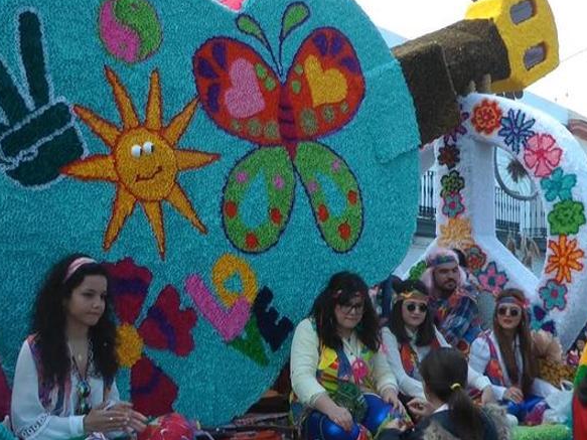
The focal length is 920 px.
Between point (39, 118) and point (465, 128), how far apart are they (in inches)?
162

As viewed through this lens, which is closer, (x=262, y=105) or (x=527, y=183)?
(x=262, y=105)

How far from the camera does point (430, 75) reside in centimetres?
663

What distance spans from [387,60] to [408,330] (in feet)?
6.08

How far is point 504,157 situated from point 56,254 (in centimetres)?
1354

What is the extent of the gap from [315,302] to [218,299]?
1.88 feet

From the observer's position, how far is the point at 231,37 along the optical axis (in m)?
5.15

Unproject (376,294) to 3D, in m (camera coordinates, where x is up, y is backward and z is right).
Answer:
(-0.49, -6.02, 0.54)

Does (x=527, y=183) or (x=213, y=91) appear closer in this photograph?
(x=213, y=91)

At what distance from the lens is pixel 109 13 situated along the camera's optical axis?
4.49m

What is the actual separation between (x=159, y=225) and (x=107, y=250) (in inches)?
13.6

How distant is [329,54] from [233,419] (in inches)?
92.5

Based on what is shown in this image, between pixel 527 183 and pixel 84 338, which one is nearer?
pixel 84 338

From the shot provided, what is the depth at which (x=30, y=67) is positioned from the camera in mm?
4150

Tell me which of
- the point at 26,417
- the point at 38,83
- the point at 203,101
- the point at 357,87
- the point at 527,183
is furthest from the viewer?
the point at 527,183

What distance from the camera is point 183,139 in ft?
15.7

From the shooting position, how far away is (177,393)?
15.1ft

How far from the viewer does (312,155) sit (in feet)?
18.2

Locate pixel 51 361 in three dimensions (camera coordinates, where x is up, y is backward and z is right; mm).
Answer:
(-529, -3363, -899)

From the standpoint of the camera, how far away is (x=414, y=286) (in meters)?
5.56

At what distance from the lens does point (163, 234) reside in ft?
15.2

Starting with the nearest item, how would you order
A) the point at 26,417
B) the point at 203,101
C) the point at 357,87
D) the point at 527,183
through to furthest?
the point at 26,417 < the point at 203,101 < the point at 357,87 < the point at 527,183

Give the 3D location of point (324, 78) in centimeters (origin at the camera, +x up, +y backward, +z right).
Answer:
(88, -573, 19)
